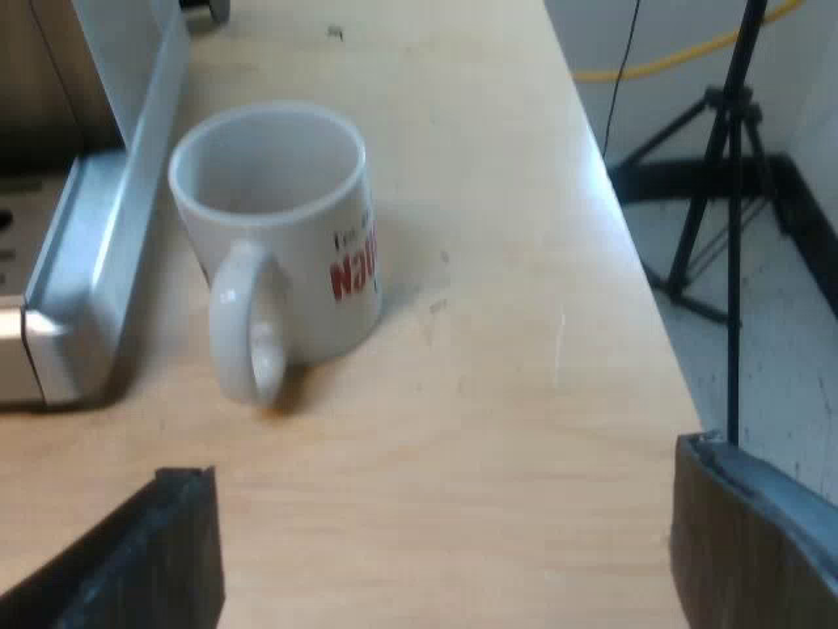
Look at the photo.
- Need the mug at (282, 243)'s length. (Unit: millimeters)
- 121 mm.
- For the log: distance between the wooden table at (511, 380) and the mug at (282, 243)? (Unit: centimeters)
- 12.6 cm.
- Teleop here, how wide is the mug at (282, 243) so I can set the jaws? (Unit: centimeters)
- 7.8 cm.
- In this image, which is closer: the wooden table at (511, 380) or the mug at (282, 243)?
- The mug.
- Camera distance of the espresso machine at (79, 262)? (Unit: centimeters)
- 35.9 cm.
